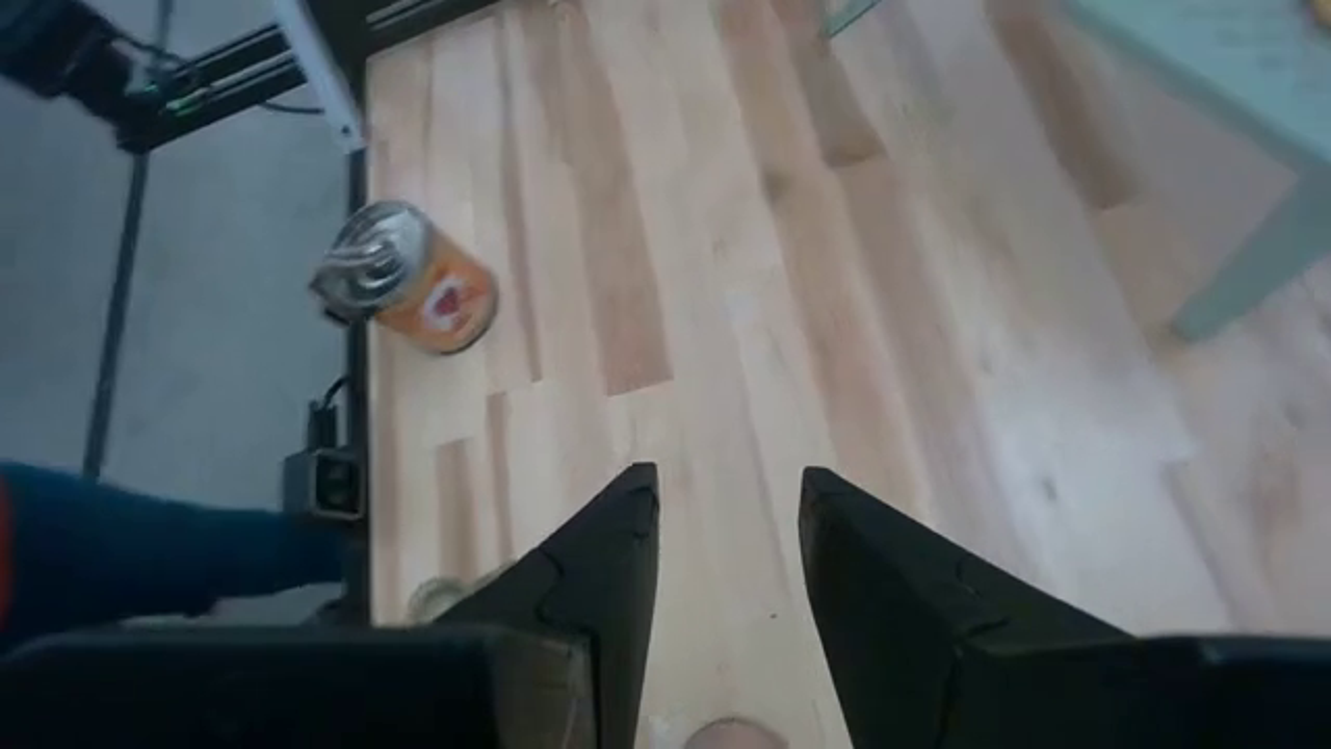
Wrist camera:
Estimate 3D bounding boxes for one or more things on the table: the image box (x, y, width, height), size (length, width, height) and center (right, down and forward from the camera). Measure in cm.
orange can: [312, 202, 185, 152]; [8.1, 7.8, 8.6]; [-17.0, -5.7, 46.8] cm

